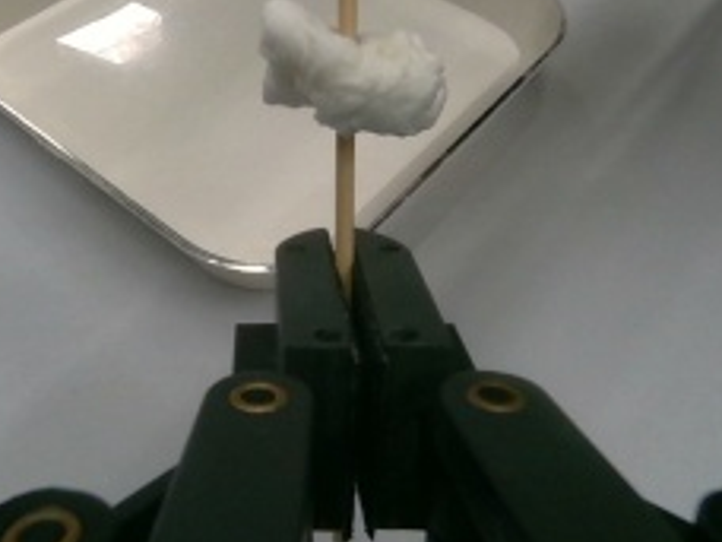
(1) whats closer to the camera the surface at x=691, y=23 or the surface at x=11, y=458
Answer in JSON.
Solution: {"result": "surface at x=11, y=458"}
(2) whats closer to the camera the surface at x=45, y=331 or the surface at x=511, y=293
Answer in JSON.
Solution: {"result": "surface at x=45, y=331"}
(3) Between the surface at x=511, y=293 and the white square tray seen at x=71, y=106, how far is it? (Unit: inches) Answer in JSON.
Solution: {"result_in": 5.2}
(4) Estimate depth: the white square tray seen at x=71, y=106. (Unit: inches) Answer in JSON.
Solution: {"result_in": 7.5}
